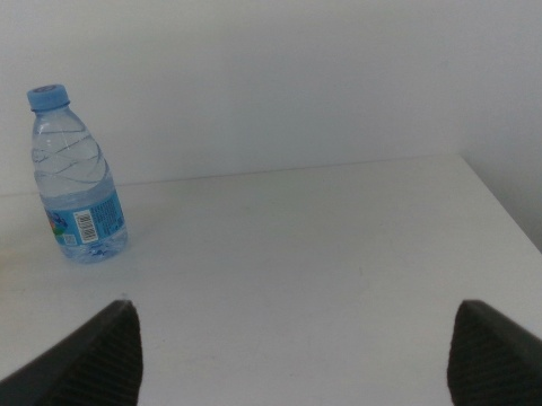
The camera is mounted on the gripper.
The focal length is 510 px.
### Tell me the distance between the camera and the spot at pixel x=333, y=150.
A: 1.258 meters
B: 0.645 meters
B

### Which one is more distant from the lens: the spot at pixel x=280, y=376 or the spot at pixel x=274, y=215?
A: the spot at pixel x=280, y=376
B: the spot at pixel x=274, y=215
B

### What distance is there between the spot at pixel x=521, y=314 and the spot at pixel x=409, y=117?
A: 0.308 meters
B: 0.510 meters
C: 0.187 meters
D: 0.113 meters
A

